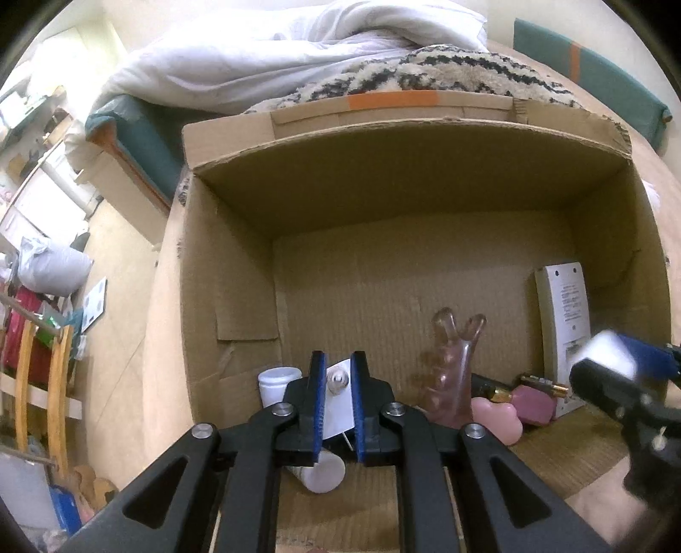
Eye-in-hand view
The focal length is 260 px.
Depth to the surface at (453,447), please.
~2.6 in
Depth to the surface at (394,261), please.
~7.4 in
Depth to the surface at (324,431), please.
~5.7 in
